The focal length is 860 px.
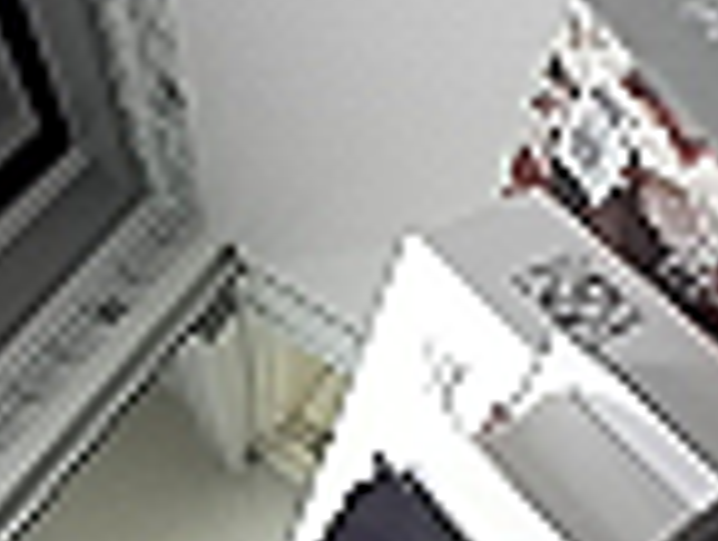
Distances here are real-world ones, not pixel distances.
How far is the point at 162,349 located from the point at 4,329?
0.269m

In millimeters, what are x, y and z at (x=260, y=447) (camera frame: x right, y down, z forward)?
(-310, 570, 2777)

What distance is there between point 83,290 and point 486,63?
982 millimetres

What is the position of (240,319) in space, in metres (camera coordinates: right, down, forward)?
(-0.277, 0.119, 2.085)

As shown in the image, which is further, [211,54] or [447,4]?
[211,54]

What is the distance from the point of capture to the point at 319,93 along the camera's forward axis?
3.785ft

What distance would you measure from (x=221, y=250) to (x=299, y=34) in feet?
2.262

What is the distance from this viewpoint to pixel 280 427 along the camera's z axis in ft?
9.204

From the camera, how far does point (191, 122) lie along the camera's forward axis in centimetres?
143.6

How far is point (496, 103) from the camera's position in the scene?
0.959 m

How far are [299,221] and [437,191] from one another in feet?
1.209

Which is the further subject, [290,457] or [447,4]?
[290,457]

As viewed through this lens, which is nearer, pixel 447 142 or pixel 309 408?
pixel 447 142

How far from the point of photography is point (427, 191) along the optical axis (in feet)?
3.844

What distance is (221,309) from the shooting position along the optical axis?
72.55 inches

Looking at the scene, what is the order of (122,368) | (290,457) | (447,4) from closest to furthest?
(447,4)
(122,368)
(290,457)

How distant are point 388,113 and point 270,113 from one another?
0.778 feet

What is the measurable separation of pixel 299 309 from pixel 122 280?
341 mm

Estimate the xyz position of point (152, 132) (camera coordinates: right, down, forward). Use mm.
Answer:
(-337, -226, 1471)

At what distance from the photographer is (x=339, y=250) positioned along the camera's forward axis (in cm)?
146.0

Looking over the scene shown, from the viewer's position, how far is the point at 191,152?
152.1 cm

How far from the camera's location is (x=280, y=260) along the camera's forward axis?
1.624 metres

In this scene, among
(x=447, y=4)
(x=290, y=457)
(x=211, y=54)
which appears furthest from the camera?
(x=290, y=457)
